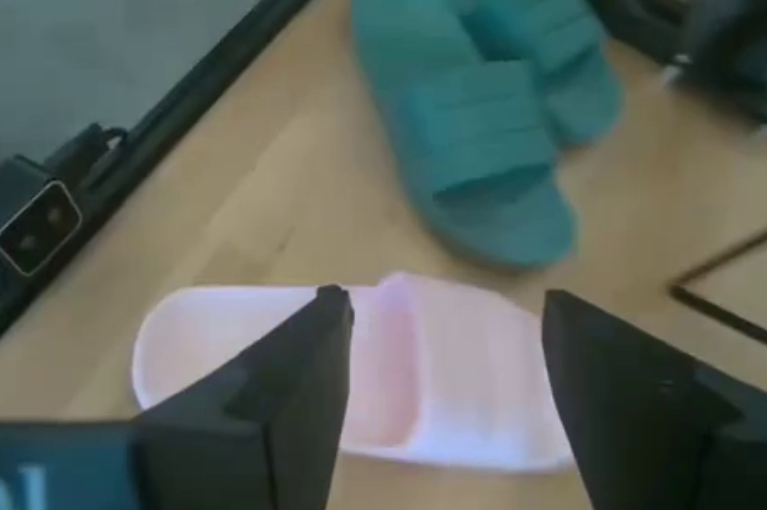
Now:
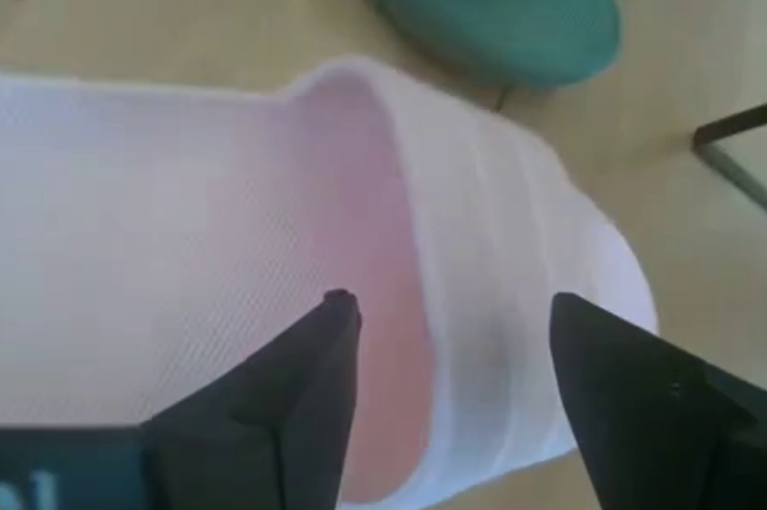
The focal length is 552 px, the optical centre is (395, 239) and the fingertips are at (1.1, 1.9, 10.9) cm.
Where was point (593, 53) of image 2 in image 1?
[557, 247]
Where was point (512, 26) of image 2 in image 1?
[506, 239]
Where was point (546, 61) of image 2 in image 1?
[528, 256]
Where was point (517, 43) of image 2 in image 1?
[509, 248]
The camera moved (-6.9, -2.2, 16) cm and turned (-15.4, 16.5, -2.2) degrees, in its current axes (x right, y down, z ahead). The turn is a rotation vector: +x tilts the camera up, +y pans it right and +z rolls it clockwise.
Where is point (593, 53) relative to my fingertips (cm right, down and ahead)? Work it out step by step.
Same point in image 1: (557, 247)
Lens distortion: small
With the camera's turn undone = (557, 247) rotated by (15.4, -16.5, 2.2) degrees = (398, 101)
Parallax in x = 398 - 593 = -195 px
Pixels from centre = 398 - 395 = 3 px
Depth = (focal length · move right - pixels from centre · move ahead) / parallax = (552 · (-6.9) - 3 · 16) / (-195) = (-3808.8 - 48) / (-195) = -3856.8 / (-195) = 19.8 cm
Right of the camera = (x - centre x) · depth / focal length = (593 - 395) · 19.8 / 552 = 7.1 cm
Down from the camera = (y - centre y) · depth / focal length = (53 - 239) · 19.8 / 552 = -6.7 cm
Offset = (right, down, depth) - fingertips = (7.1, -6.7, 19.8) - (1.1, 1.9, 10.9) = (6.0, -8.6, 8.9) cm
Would the fingertips close on that exact spot? no
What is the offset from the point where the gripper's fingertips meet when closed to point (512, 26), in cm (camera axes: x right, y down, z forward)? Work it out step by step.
Same point in image 1: (506, 239)
Lens distortion: small
With the camera's turn undone = (506, 239) rotated by (15.4, -16.5, 2.2) degrees = (348, 88)
Parallax in x = 348 - 512 = -164 px
Pixels from centre = 348 - 395 = -47 px
Depth = (focal length · move right - pixels from centre · move ahead) / parallax = (552 · (-6.9) - (-47) · 16) / (-164) = (-3808.8 - (-752)) / (-164) = -3056.8 / (-164) = 18.6 cm
Right of the camera = (x - centre x) · depth / focal length = (512 - 395) · 18.6 / 552 = 3.9 cm
Down from the camera = (y - centre y) · depth / focal length = (26 - 239) · 18.6 / 552 = -7.2 cm
Offset = (right, down, depth) - fingertips = (3.9, -7.2, 18.6) - (1.1, 1.9, 10.9) = (2.8, -9.1, 7.7) cm
Would the fingertips close on that exact spot? no
